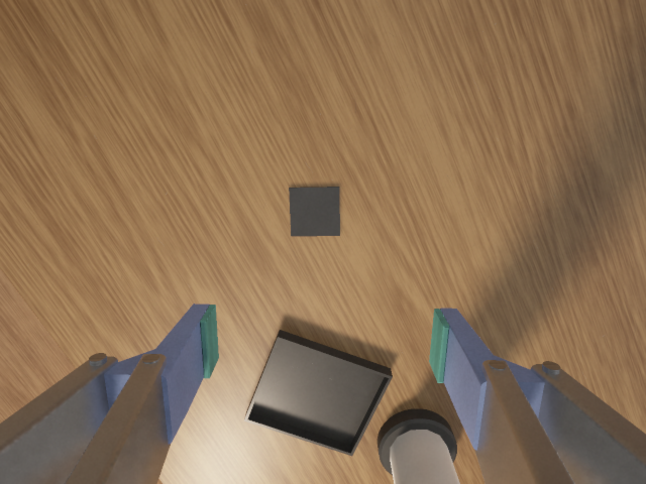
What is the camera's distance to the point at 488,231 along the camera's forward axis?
439 mm

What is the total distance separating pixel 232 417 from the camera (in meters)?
0.511

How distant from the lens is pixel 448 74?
396mm

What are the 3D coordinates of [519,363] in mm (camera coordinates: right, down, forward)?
(218, 135, 484)

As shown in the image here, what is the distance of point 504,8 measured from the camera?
380 millimetres

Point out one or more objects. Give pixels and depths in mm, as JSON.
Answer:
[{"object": "tray", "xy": [317, 393], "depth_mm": 496}, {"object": "tile", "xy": [315, 211], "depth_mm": 433}]

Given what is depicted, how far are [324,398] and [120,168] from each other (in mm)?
328

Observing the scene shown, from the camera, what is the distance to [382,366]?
48.4 centimetres

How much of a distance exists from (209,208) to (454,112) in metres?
0.253

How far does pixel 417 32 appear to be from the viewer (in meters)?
0.386

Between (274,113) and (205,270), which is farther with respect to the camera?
(205,270)

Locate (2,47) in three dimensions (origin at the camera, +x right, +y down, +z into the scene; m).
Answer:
(-0.290, -0.176, 0.395)

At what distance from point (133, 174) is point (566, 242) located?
0.438m

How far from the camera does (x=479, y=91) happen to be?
0.400 meters

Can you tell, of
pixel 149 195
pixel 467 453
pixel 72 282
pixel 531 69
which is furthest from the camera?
pixel 467 453

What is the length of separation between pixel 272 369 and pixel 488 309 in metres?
0.244

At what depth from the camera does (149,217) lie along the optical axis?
17.32 inches

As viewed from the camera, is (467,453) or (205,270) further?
(467,453)
